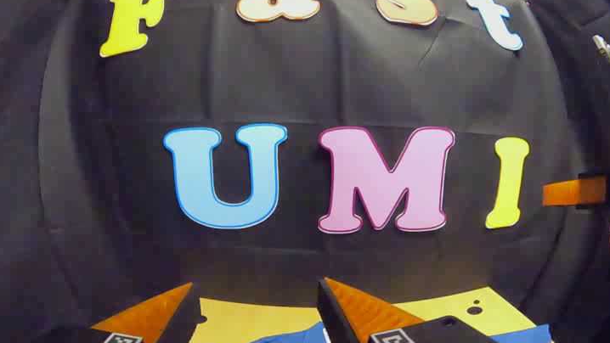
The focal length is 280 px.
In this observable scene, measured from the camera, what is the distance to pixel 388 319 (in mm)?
92

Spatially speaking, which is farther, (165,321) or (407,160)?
(407,160)

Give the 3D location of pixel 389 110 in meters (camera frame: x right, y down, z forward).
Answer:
(0.196, -0.153, 0.585)

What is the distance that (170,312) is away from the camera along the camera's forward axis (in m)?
0.092

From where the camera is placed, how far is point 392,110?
585 mm

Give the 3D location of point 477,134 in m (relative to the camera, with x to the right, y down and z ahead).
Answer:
(0.436, -0.098, 0.572)

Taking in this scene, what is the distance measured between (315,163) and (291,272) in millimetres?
348

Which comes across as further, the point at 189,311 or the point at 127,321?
the point at 189,311

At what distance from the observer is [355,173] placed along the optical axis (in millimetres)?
610

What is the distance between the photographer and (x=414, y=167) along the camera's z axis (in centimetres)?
59.8

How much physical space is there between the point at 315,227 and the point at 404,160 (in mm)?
280

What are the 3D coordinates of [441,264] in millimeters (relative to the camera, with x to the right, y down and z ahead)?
(390, 287, 650)

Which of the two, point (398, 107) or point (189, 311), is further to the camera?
point (398, 107)

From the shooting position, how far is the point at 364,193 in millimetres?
618

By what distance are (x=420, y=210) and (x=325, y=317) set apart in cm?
57.1

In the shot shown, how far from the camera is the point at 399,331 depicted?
0.074 m

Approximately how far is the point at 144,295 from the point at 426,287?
35.22 inches

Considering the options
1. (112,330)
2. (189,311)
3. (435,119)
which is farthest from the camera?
(435,119)

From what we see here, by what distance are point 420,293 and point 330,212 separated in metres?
0.408

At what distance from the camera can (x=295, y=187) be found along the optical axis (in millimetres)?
638

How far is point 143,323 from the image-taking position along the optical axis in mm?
78

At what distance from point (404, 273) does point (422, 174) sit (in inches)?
12.11

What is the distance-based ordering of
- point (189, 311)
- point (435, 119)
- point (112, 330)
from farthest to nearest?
1. point (435, 119)
2. point (189, 311)
3. point (112, 330)
